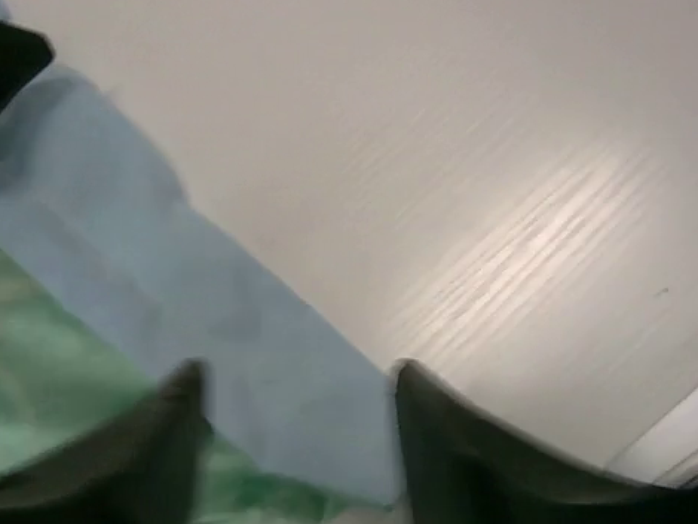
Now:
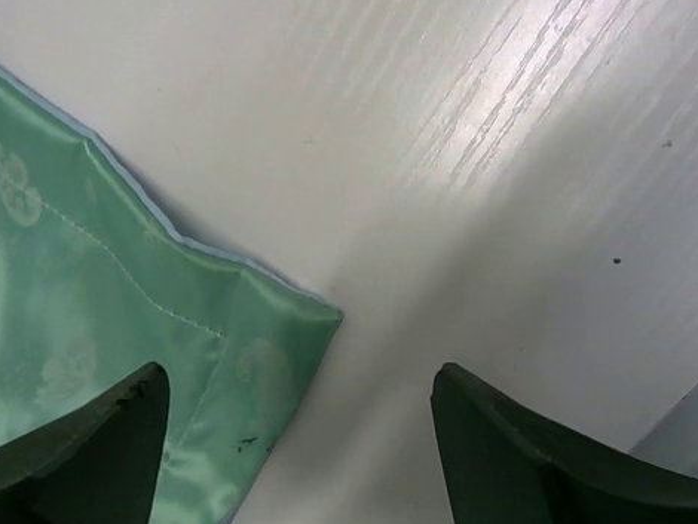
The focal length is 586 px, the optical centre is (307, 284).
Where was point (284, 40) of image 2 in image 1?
[476, 135]
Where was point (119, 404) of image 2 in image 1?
on the gripper
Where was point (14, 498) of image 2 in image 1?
on the gripper
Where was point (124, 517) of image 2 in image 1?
on the gripper
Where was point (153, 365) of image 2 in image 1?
on the gripper
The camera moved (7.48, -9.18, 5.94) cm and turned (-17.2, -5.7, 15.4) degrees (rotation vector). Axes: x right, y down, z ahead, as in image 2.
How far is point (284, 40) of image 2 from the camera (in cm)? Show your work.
Same point in image 1: (476, 135)
Lens distortion: small
With the camera's turn undone = (476, 135) rotated by (17.2, 5.7, -15.4) degrees = (491, -141)
Parallax in x = 491 − 284 = 207 px
Pixels from centre = 491 − 307 = 184 px
Depth = (focal length × move right − pixels from centre × move ahead) ÷ parallax = (586 × 7.48 − 184 × 5.94) ÷ 207 = (4383.28 − 1092.96) ÷ 207 = 3290.32 ÷ 207 = 15.9 cm
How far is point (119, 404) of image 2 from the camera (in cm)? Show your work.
Same point in image 1: it moves with the camera, so can't triangulate
Depth by eye ≈ 11.0 cm
